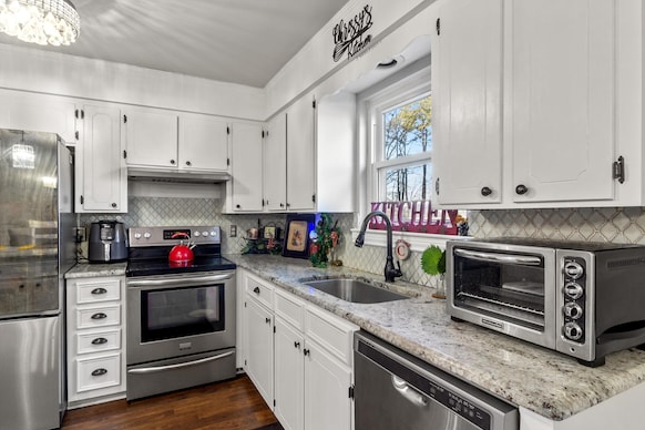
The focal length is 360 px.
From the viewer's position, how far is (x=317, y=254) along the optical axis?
270 cm

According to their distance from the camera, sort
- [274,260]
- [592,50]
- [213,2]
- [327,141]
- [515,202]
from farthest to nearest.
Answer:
[274,260], [327,141], [213,2], [515,202], [592,50]

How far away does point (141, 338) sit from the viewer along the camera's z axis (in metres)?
2.52

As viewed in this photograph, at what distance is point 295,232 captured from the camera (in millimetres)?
3149

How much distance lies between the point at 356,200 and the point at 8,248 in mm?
2187

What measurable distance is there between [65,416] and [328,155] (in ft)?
8.17

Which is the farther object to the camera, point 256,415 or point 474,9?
point 256,415

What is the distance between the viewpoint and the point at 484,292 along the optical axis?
4.08ft

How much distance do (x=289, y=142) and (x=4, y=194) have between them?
187cm

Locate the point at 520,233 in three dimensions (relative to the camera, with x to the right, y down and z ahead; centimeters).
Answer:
(81, 8, 149)

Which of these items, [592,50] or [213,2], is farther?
[213,2]

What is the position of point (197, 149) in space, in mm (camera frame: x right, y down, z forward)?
(-1101, -580, 3123)

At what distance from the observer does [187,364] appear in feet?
8.65

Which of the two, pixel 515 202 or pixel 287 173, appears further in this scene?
pixel 287 173

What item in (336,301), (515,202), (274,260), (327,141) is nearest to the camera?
(515,202)

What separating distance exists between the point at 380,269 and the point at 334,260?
52 centimetres

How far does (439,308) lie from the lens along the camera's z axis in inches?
60.0

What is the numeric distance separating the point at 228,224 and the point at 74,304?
4.82 ft

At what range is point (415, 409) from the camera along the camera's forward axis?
1104 millimetres

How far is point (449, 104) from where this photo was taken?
1.41 meters

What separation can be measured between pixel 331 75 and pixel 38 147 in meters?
1.85

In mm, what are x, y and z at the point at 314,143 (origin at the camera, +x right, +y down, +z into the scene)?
(-62, -504, 2531)

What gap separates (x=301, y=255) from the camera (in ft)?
9.94
